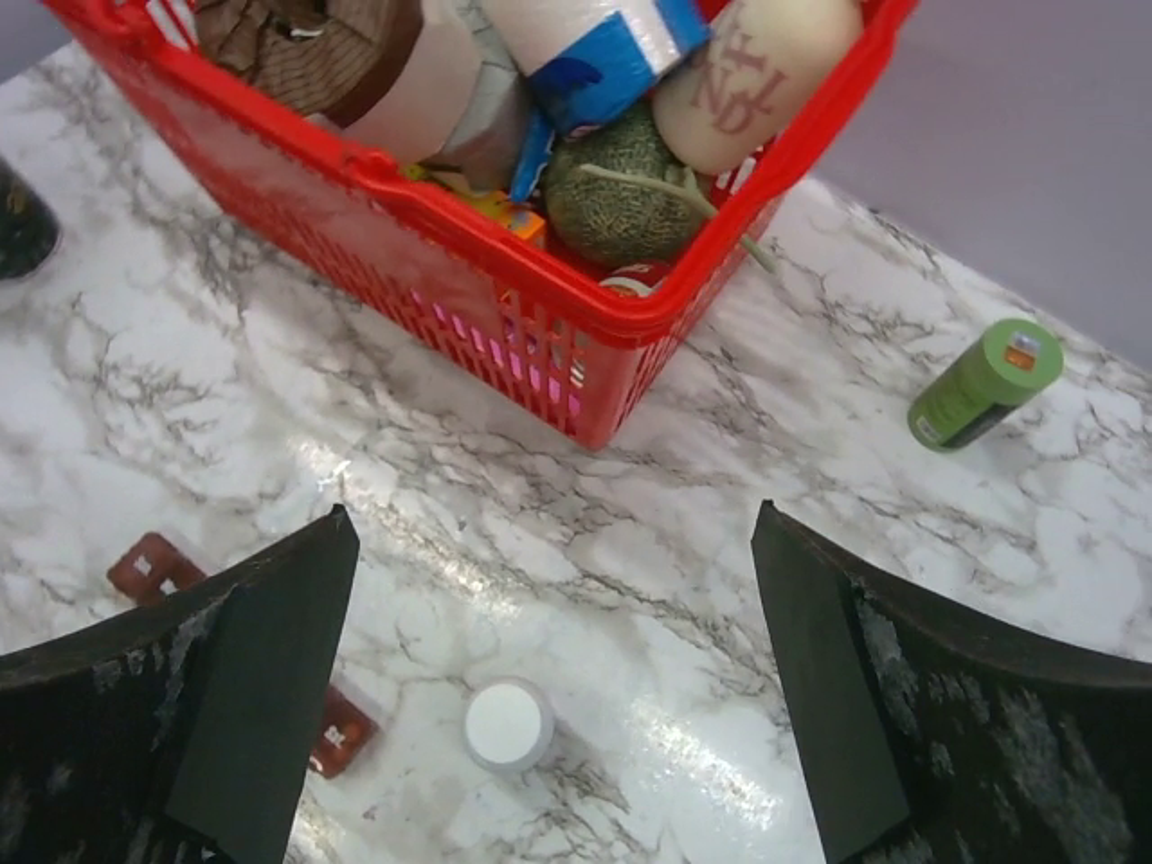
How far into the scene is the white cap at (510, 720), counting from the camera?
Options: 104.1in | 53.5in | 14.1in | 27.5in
14.1in
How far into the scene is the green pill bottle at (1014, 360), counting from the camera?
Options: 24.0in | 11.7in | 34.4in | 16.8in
16.8in
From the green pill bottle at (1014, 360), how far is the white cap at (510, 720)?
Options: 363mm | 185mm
363mm
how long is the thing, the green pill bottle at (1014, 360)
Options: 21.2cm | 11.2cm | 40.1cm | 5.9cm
11.2cm
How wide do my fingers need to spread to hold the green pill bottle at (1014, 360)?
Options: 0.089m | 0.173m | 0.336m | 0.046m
0.046m
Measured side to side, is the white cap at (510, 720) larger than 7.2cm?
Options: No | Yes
No
